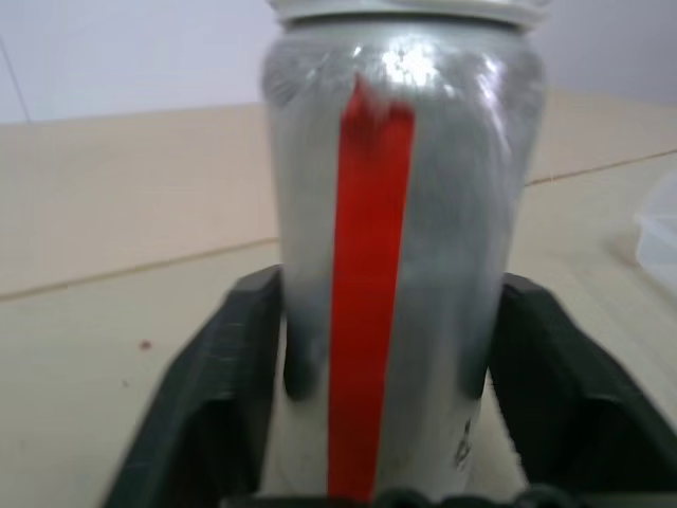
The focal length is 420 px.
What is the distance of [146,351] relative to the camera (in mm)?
135

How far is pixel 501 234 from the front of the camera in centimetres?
7.7

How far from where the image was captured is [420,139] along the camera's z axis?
5.9 cm

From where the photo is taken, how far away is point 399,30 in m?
0.059

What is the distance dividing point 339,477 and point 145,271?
0.455 feet

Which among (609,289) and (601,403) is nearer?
(601,403)

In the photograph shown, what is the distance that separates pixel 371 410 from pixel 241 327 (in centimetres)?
2.7

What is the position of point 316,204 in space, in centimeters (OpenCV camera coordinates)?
(-0.3, -0.8, 6.5)

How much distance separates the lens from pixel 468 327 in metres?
0.072

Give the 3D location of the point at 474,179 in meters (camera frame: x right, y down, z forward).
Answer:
(0.020, -0.012, 0.062)

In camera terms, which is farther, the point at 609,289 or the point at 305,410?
the point at 609,289

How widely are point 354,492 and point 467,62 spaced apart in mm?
76

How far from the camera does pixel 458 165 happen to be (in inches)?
2.38

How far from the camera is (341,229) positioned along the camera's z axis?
63 millimetres

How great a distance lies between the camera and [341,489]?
0.256 feet

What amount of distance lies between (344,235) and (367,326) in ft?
0.050

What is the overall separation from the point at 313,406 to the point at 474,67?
0.064m

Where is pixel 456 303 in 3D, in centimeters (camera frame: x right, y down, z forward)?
(1.9, 0.8, 6.9)

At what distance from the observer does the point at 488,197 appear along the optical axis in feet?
0.216
